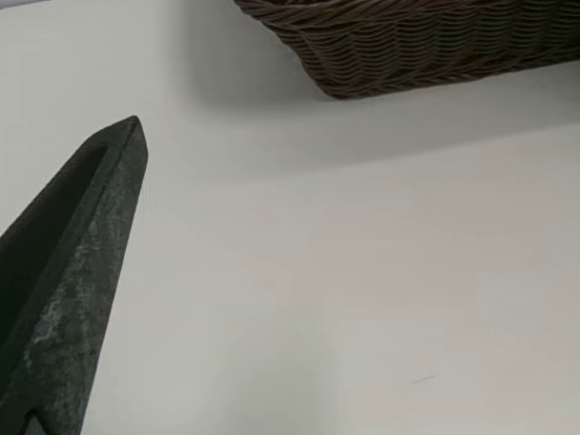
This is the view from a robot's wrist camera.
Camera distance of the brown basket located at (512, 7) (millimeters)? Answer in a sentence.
The camera is separated from the brown basket located at (512, 7) by 328mm.
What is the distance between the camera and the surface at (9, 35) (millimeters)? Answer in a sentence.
The z-distance from the camera to the surface at (9, 35) is 498mm.
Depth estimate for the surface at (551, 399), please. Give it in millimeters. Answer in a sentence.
The image puts the surface at (551, 399) at a depth of 288mm.
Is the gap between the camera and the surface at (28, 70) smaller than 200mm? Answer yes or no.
No
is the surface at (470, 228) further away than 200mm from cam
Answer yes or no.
Yes
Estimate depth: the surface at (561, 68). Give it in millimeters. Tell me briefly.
The camera depth at the surface at (561, 68) is 387mm.
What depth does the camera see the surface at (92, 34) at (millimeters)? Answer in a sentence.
The camera sees the surface at (92, 34) at a depth of 484mm.
